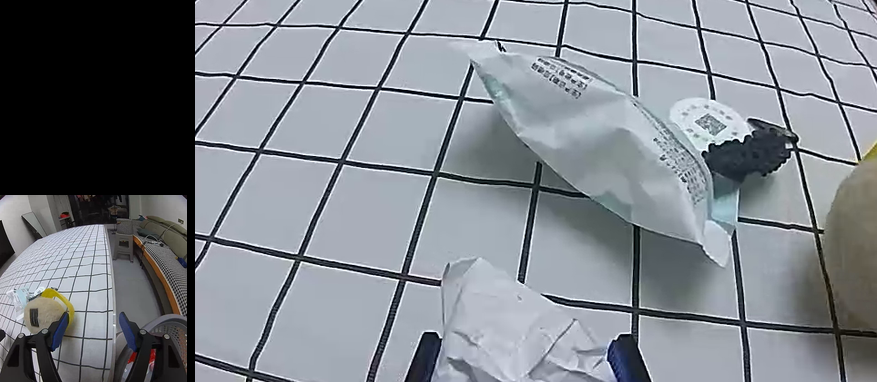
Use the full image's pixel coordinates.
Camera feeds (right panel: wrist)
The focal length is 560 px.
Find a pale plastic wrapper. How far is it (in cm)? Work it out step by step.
Location: (611, 155)
Endpoints: (464, 45), (730, 230)
Span in the image = sqrt((730 - 464)**2 + (230 - 45)**2) = 324 px
Physical span ~ 11.0 cm
Distance = focal length * physical span / span in the image = 560 * 11.0 / 324 = 19.0 cm
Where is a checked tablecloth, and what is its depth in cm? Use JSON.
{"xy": [255, 111], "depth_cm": 23.2}
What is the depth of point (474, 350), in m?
0.108
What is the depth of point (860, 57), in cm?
30.5
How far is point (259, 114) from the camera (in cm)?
23.1
